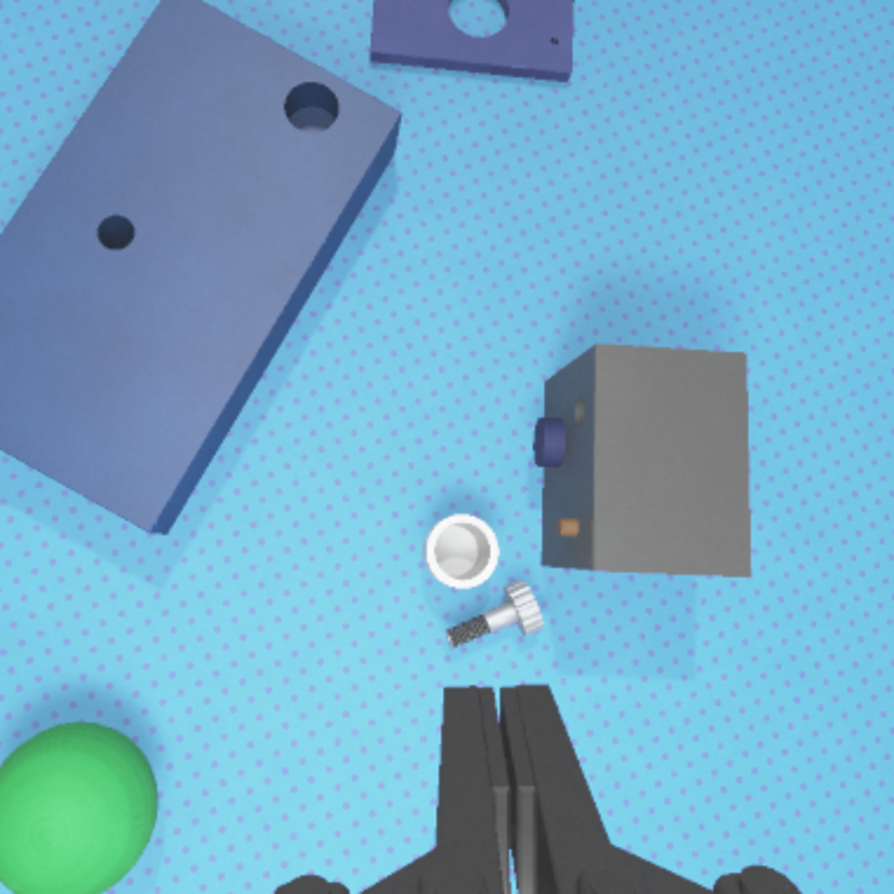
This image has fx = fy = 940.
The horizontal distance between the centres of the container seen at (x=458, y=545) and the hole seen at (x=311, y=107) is 20.8 centimeters.
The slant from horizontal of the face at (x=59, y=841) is 8°.
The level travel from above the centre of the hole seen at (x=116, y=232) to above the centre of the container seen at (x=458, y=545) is 20.3 centimeters.
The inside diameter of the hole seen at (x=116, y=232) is 1.6 centimeters.
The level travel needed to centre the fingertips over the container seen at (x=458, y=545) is 4.3 centimeters.
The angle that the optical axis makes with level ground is 80°.
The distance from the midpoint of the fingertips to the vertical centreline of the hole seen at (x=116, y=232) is 19.9 centimeters.
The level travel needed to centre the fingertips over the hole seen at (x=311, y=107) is 22.5 centimeters.
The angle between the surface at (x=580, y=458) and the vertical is 0°.
